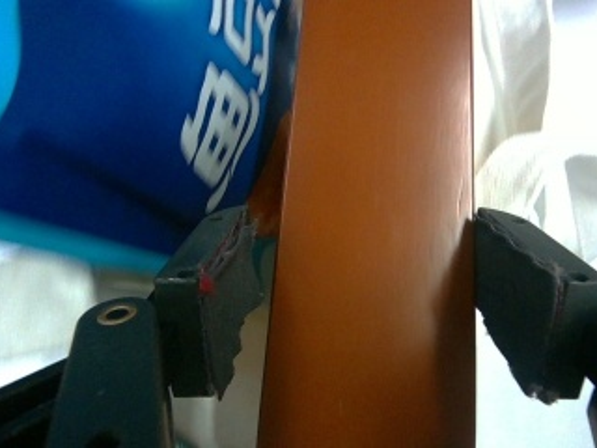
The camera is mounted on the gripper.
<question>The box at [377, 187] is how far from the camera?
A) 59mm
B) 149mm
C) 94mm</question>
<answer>C</answer>
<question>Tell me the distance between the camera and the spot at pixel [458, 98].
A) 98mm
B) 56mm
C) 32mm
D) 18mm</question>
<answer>A</answer>
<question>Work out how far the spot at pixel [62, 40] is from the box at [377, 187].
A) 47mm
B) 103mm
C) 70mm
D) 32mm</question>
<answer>C</answer>
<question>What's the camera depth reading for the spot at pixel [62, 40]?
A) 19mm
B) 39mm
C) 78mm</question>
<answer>C</answer>
